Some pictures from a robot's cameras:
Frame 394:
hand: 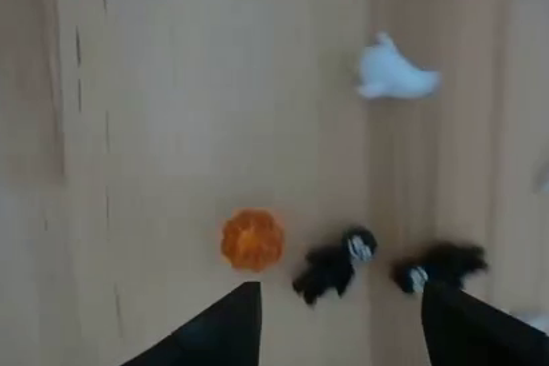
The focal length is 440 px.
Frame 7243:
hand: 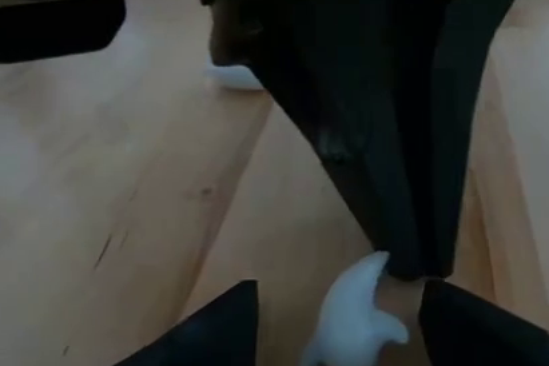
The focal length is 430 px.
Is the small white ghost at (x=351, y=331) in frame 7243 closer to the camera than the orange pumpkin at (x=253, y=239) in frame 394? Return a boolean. True
